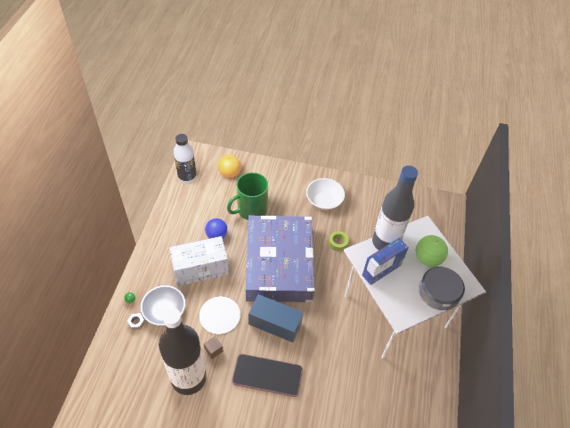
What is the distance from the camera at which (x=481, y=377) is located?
1.08m

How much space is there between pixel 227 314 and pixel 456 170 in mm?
1651

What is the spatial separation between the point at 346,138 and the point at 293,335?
1.60 meters

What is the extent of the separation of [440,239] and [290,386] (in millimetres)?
444

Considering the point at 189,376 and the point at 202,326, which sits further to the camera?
the point at 202,326

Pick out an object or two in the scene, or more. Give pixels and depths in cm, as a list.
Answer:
- box [385,260]: 109.4 cm
- bottle [184,160]: 144.3 cm
- bowl [161,302]: 130.8 cm

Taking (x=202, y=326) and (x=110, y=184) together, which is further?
(x=110, y=184)

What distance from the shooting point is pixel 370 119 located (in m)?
2.77

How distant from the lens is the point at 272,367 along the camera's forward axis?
1.22m

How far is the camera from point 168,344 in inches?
40.18

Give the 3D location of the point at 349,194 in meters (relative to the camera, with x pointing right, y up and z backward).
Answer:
(0.176, 0.052, -1.526)

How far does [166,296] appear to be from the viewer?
1315mm

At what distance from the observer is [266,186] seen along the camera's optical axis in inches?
56.04

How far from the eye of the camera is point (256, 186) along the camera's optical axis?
1468mm

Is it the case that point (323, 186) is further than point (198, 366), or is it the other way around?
point (323, 186)

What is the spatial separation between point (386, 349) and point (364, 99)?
1869 mm

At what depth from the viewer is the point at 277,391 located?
119.3 centimetres

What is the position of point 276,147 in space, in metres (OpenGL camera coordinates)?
(-0.040, 0.312, -2.633)
